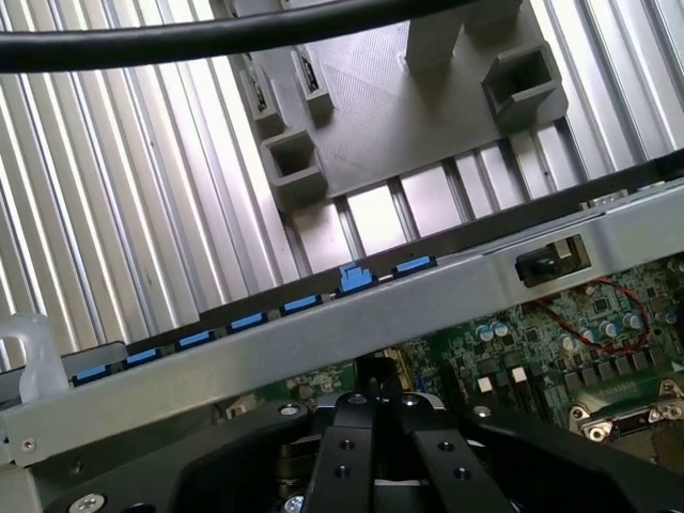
Is the surface at (408, 111) in excess of 50 cm from the lens?
A: No
B: Yes
A: No
Checking: how far is the surface at (639, 353) from my camera right now?
A: 25 cm
B: 16 cm
A: 25 cm
what's the real distance the surface at (478, 41) to the surface at (639, 353)
A: 22 cm
B: 12 cm
A: 22 cm
Depth estimate for the surface at (635, 314), please.
A: 71 cm
B: 43 cm
C: 26 cm
D: 117 cm
C: 26 cm
The surface at (389, 253) vs the surface at (539, 428): is the first one farther from the camera?
A: Yes
B: No
A: Yes
Range to the surface at (356, 180)?
A: 29 cm
B: 19 cm
A: 29 cm
Camera distance of the surface at (478, 41)?
A: 28 cm
B: 56 cm
A: 28 cm
